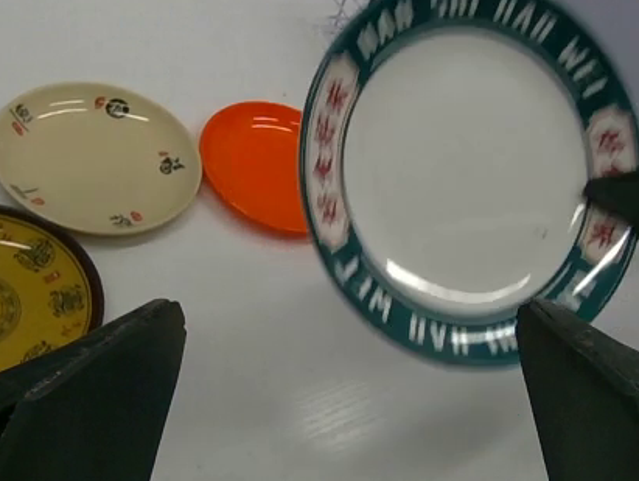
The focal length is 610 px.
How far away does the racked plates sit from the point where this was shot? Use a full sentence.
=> I don't see any racked plates in this image.
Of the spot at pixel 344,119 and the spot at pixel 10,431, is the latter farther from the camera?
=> nope
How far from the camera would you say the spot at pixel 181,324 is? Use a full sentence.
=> The estimated depth of the spot at pixel 181,324 from the camera is 6.0 in.
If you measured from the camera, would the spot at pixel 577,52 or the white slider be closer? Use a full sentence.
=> I don't see a white slider.
